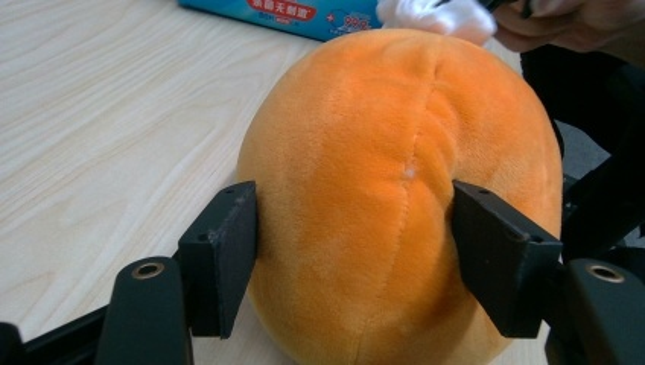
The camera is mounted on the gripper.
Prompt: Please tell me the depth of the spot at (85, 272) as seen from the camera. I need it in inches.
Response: Around 5 inches.

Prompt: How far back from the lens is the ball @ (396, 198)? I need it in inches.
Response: Around 3 inches.

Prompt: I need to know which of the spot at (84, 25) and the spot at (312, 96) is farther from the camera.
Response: The spot at (84, 25).

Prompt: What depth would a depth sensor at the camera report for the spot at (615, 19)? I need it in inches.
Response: Around 8 inches.

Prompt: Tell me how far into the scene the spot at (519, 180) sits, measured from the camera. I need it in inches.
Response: Around 4 inches.

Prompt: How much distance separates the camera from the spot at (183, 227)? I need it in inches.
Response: Around 6 inches.

